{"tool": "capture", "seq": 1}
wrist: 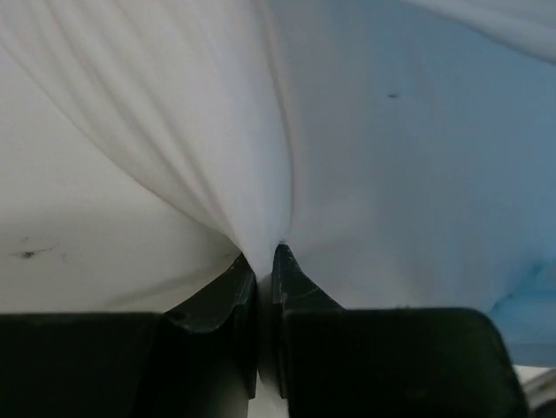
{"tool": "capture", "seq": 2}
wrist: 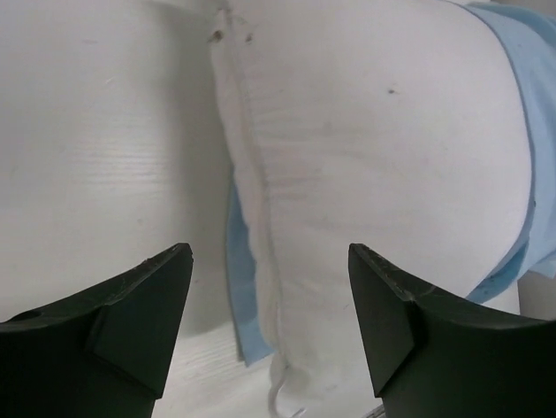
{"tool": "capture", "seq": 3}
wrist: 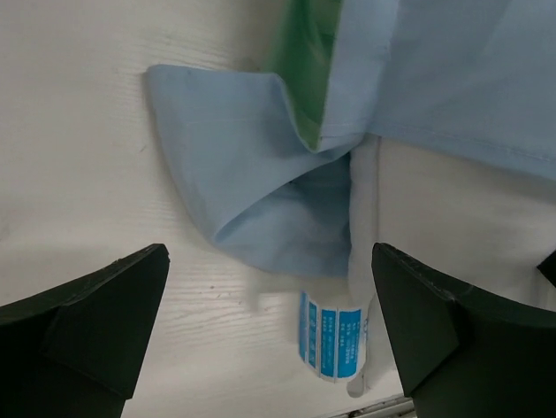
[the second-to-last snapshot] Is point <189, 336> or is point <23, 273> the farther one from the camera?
Farther: point <189, 336>

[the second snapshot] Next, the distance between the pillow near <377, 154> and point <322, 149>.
3.8 cm or so.

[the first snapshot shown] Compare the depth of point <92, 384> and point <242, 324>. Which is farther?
My answer is point <242, 324>.

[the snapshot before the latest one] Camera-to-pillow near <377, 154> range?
About 23.7 cm from the camera.

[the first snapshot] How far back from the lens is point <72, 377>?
Approximately 3.0 cm.

